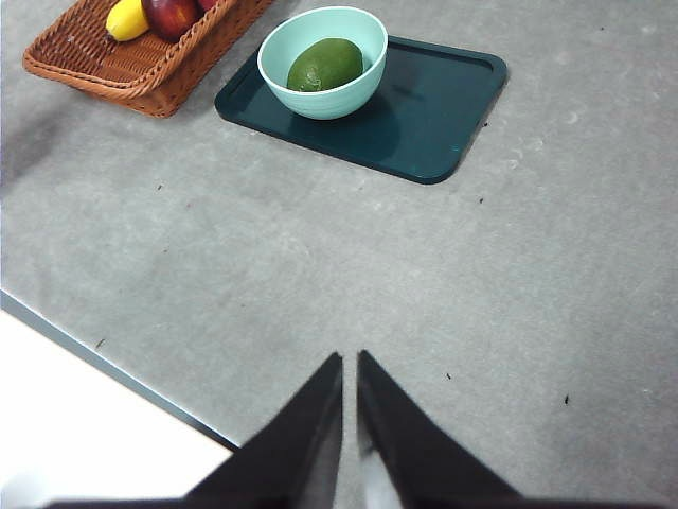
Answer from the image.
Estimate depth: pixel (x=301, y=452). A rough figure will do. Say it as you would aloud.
Eight centimetres
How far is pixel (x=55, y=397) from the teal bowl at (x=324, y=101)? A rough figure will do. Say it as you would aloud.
Thirty-two centimetres
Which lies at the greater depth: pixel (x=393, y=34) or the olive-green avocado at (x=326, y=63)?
Pixel (x=393, y=34)
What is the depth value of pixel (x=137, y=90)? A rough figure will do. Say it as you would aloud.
Forty-five centimetres
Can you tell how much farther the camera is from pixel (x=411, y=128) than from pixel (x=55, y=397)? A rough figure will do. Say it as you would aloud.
Eight centimetres
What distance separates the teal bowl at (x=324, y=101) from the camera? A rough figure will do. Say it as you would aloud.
Forty-one centimetres
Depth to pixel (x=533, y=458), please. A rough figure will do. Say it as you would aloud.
Twenty-nine centimetres
